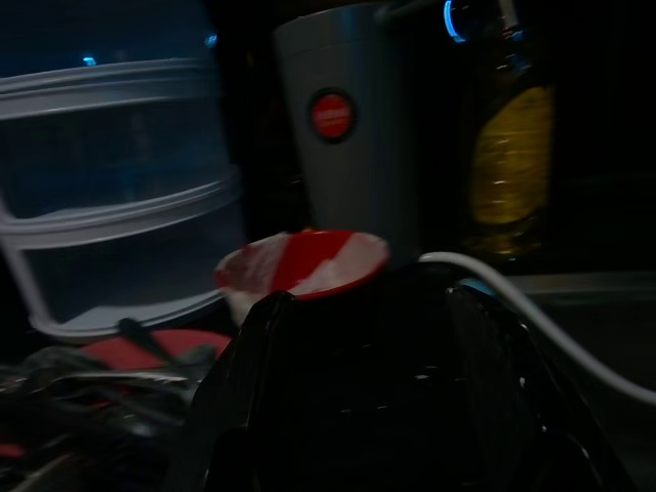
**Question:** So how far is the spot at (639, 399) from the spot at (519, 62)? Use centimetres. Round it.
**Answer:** About 32 centimetres apart.

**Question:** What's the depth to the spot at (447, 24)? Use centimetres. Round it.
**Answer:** Close to 39 centimetres.

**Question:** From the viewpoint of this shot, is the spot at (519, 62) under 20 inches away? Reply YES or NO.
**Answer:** YES

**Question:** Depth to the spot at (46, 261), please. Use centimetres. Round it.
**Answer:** Its depth is about 36 centimetres.

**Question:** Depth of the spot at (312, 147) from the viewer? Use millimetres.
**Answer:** The depth is 387 millimetres.

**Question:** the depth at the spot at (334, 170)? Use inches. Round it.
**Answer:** Roughly 15 inches.

